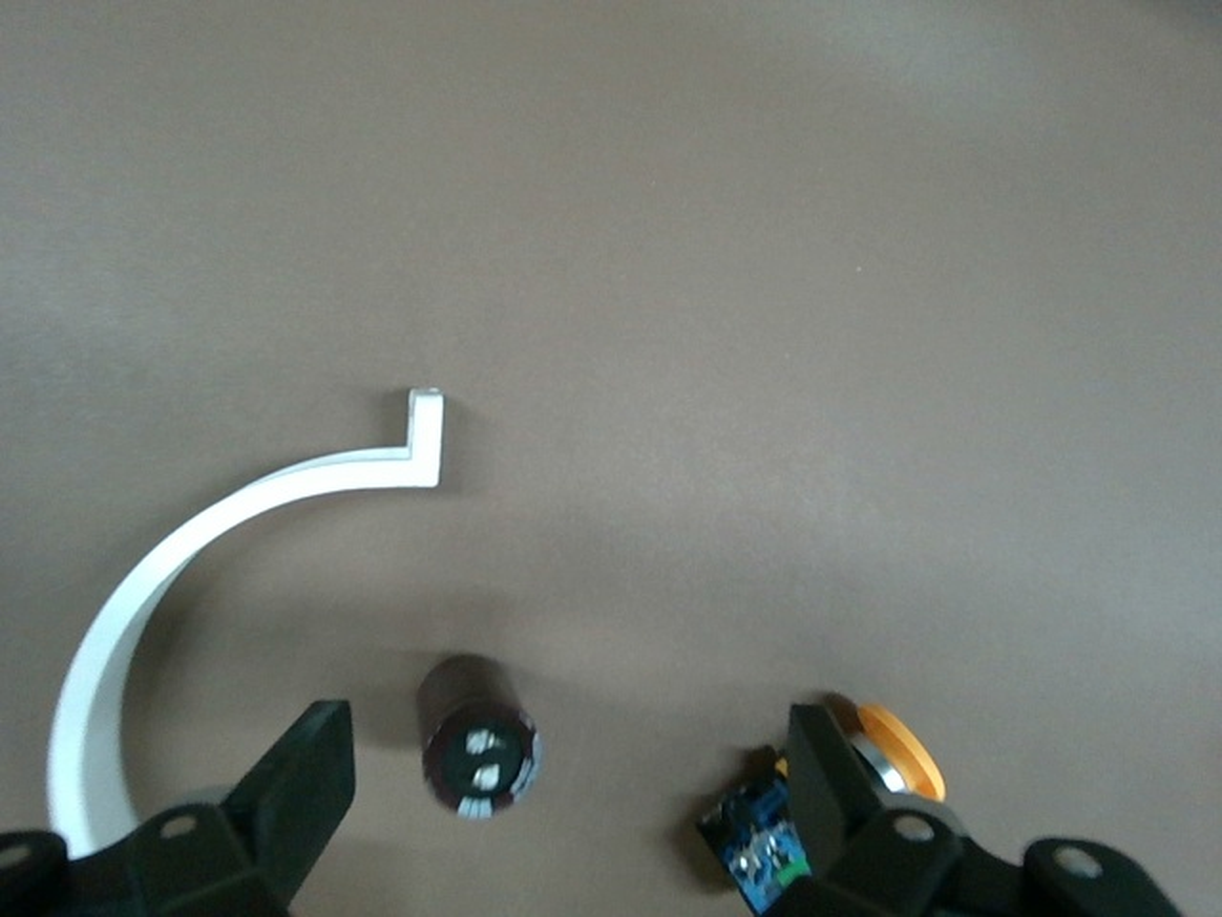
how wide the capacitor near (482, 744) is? around 2.7cm
